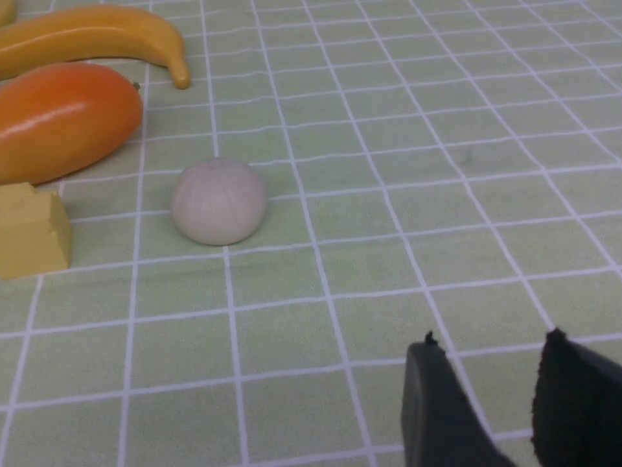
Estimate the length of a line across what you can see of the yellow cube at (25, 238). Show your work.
Real span: about 4.8 cm
Endpoints: (16, 184), (31, 274)
Span in the image = sqrt((31 - 16)^2 + (274 - 184)^2) = 91 px
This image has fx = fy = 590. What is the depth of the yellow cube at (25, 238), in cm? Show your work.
Depth = focal length * real span / span in the image = 590 * 4.8 / 91 = 31.1 cm
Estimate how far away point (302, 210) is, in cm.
34.1
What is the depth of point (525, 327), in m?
0.273
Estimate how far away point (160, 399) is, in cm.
25.4
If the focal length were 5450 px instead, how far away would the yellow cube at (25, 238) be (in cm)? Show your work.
Depth = focal length * real span / span in the image = 5450 * 4.8 / 91 = 287.5 cm
